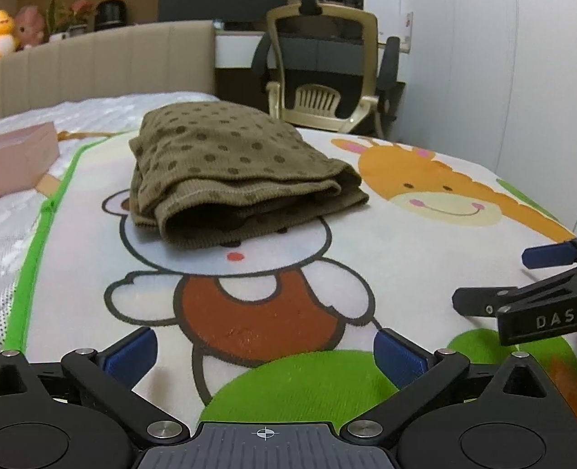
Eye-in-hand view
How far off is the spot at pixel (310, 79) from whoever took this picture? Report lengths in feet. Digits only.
4

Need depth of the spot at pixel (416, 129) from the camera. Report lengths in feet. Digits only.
5

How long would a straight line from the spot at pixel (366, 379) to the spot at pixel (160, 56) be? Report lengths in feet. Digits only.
5

